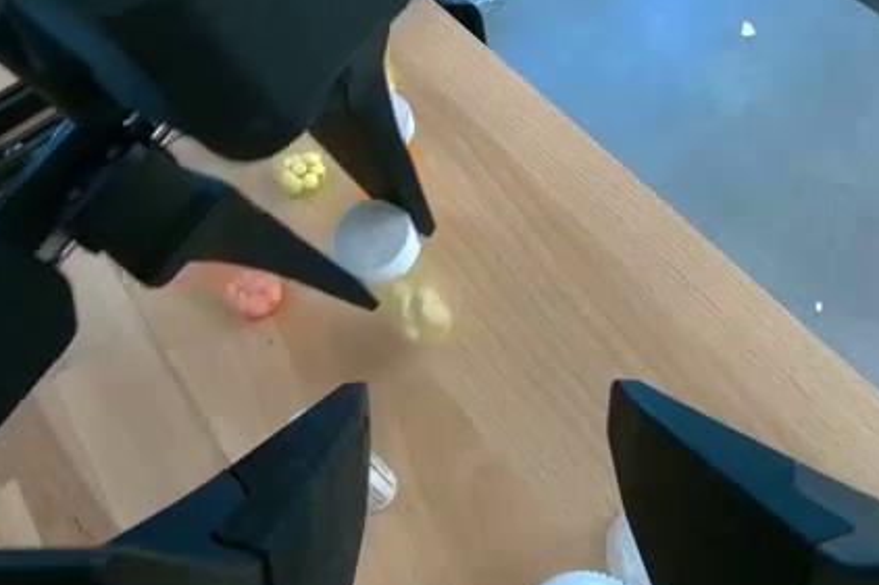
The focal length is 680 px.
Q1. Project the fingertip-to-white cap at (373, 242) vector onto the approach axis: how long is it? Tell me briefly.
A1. 4.1 in more.

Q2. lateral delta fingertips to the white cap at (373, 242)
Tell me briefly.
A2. It comes to 1.2 in to the left.

